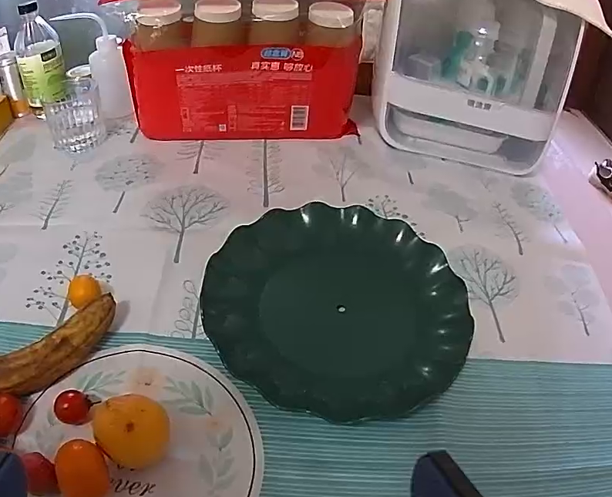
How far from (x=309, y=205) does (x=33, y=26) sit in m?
0.509

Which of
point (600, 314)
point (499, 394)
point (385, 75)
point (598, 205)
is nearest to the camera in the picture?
point (499, 394)

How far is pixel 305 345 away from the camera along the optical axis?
1.270 feet

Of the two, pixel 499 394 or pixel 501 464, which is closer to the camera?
pixel 501 464

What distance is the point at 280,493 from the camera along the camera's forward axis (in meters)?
0.300

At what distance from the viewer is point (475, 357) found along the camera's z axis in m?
0.403

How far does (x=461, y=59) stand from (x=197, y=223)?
0.389m

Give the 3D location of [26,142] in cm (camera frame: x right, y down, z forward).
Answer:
(-40.8, -17.5, 60.8)

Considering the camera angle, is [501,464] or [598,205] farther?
[598,205]

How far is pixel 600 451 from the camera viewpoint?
0.343 meters

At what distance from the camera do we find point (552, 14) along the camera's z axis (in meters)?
0.475

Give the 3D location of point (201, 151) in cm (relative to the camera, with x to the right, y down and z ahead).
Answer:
(-13.3, -12.9, 60.0)

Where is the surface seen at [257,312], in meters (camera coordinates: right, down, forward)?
(-0.042, 0.055, 0.401)

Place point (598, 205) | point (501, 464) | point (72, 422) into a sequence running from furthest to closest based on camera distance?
1. point (598, 205)
2. point (501, 464)
3. point (72, 422)

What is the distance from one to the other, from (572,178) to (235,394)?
2.051 ft

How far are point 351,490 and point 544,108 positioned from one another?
1.730ft

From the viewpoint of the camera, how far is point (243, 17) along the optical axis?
51.0 centimetres

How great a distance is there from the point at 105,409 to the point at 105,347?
0.099 meters

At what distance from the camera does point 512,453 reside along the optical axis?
1.108ft

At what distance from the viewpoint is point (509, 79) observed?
54.7 centimetres

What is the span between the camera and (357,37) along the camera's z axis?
1.795 ft

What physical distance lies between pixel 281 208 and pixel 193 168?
0.433ft

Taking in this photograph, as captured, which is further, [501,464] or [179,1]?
[179,1]
